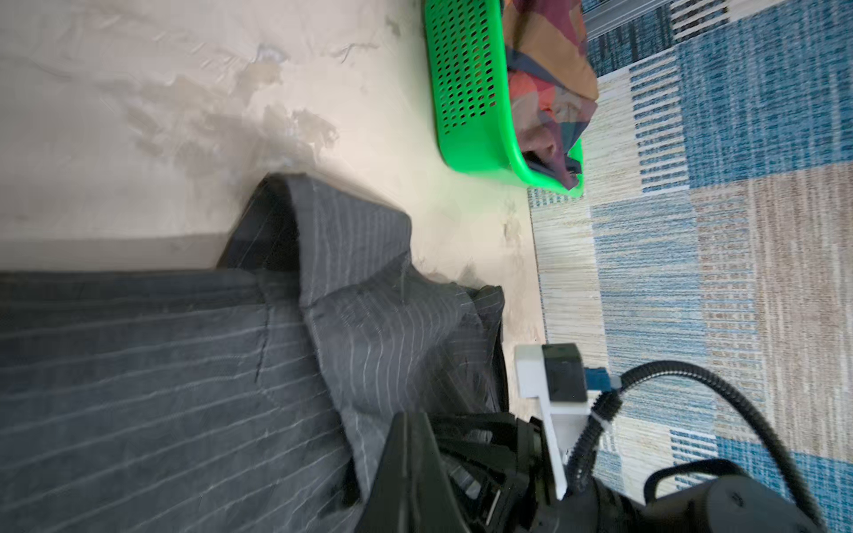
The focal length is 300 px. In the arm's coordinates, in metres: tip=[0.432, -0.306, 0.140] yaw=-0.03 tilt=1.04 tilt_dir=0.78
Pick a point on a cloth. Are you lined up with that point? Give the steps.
Cloth: at (202, 396)
Spot straight below the gripper: (268, 390)
Gap right in the picture ≈ -0.029 m
Gap up in the picture ≈ 0.002 m
Picture right, in the arm's axes = (cos(yaw), sin(yaw)) = (cos(-0.03), sin(-0.03)) = (1.000, -0.030)
Picture up, in the arm's axes = (-sin(yaw), cos(yaw)) = (0.030, 1.000)
Move = gap right * picture right + gap up * picture up = -0.029 * (1.000, -0.030) + 0.002 * (0.030, 1.000) = (-0.029, 0.003) m
Target = tip + move = (0.432, -0.306) + (-0.029, 0.003) = (0.403, -0.303) m
Distance to move = sqrt((-0.029)^2 + 0.003^2) = 0.029 m
Lined up (within 0.02 m)? 0.029 >= 0.02, so no
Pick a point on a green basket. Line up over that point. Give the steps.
Green basket: at (478, 143)
Spot straight below the gripper: (268, 390)
Gap right in the picture ≈ 0.179 m
Gap up in the picture ≈ 0.201 m
Picture right, in the arm's axes = (cos(yaw), sin(yaw)) = (cos(-0.03), sin(-0.03)) = (1.000, -0.030)
Picture up, in the arm's axes = (-sin(yaw), cos(yaw)) = (0.030, 1.000)
Move = gap right * picture right + gap up * picture up = 0.179 * (1.000, -0.030) + 0.201 * (0.030, 1.000) = (0.185, 0.196) m
Target = tip + move = (0.432, -0.306) + (0.185, 0.196) = (0.617, -0.110) m
Distance to move = sqrt(0.185^2 + 0.196^2) = 0.270 m
Lined up before moving (within 0.02 m)? 0.270 >= 0.02, so no
